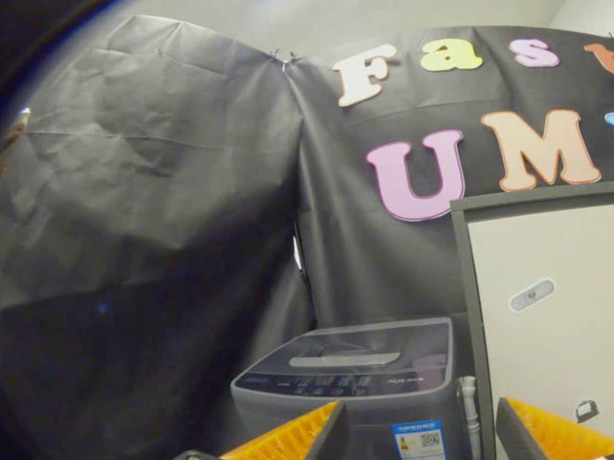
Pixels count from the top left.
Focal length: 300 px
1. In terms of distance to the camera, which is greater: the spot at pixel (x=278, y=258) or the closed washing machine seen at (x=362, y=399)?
The spot at pixel (x=278, y=258).
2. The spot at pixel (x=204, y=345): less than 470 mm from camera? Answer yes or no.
no
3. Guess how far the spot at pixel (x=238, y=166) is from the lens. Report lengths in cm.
About 83.1 cm.
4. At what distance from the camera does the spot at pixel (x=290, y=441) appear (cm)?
I'd estimate 9.6 cm.
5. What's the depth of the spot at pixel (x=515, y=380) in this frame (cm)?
Roughly 24.1 cm.
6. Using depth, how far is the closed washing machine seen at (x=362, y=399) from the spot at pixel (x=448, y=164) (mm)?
758 mm
